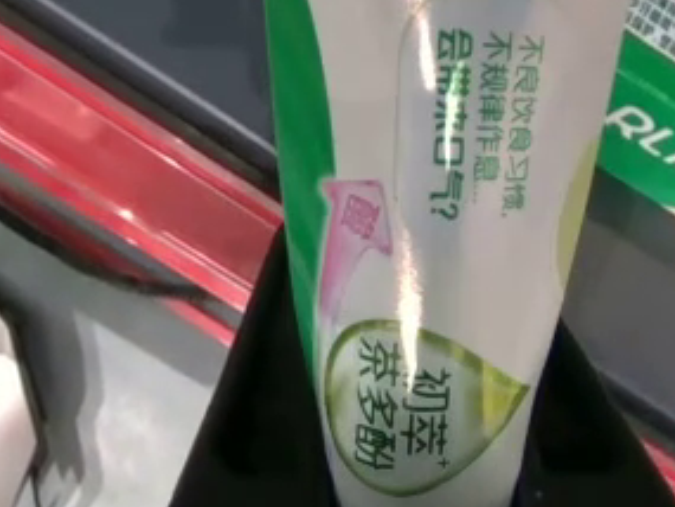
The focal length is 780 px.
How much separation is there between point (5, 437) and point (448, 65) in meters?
0.909

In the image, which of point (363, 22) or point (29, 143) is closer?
point (363, 22)

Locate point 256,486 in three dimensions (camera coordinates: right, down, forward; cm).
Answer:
(-0.8, 2.3, 7.6)

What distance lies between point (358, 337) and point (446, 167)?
0.018 metres

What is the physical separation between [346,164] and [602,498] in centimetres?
4.2

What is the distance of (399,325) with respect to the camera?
0.070 m

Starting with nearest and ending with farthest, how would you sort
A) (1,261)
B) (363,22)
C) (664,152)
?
(363,22)
(664,152)
(1,261)

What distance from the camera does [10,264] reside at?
1.000m

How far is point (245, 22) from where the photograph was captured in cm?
19.3

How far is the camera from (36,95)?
0.644 feet

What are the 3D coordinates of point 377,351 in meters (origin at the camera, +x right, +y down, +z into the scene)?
(0.004, 0.009, 0.071)

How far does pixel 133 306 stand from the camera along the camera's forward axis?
102.6 cm

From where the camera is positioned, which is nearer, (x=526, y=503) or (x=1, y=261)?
(x=526, y=503)

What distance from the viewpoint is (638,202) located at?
0.199 metres

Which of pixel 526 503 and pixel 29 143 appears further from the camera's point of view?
pixel 29 143

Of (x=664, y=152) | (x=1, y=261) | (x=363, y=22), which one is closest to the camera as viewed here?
(x=363, y=22)

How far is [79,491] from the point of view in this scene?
1.001m

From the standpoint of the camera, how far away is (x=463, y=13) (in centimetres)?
6.2

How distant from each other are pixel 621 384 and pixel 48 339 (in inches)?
36.39

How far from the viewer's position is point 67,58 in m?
0.194

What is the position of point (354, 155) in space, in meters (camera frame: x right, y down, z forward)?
(0.001, -0.008, 0.067)

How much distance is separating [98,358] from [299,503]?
991 millimetres
